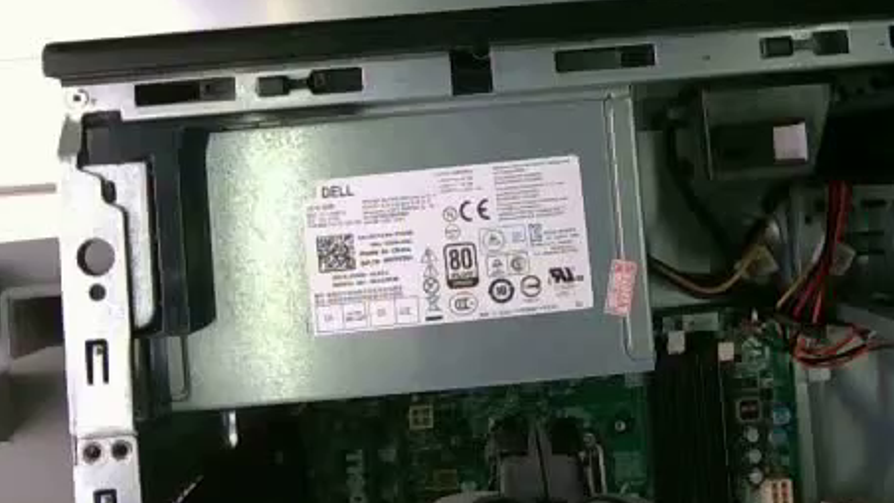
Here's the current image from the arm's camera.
Q: How long is the power supply, as best you can tell?
A: Somewhere around 5 inches.
Q: Looking at the power supply, how wide is it?
A: Looks like 3 inches.
Q: Give me the depth of the power supply.
A: The power supply sits about 9 inches away.
